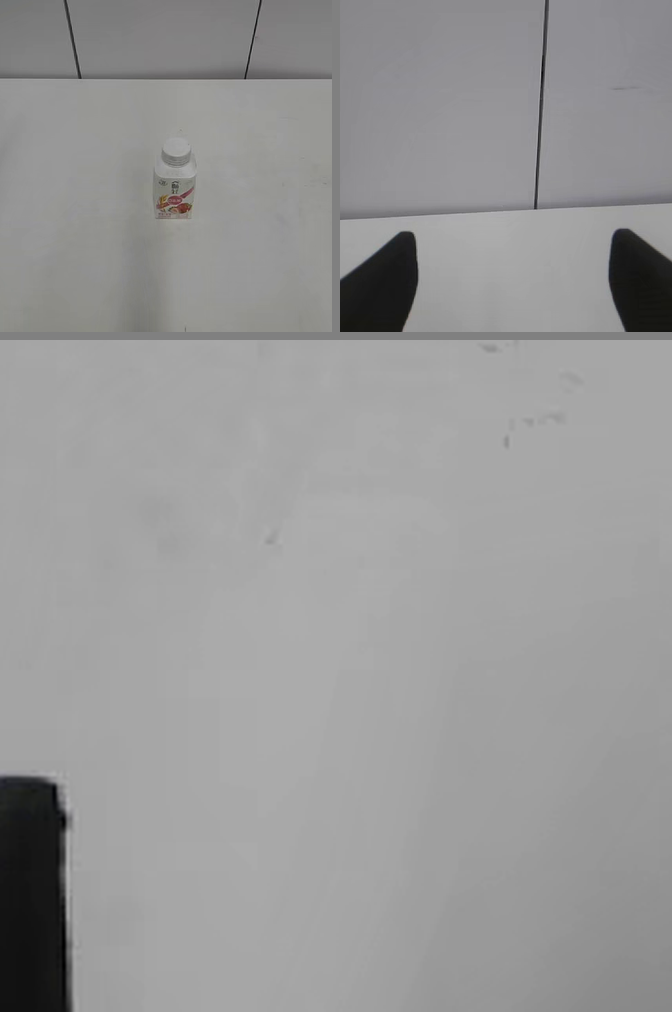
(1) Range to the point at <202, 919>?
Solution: 14.8 inches
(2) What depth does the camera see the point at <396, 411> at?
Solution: 18.0 inches
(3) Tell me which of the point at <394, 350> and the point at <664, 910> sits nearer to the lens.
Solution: The point at <664, 910>
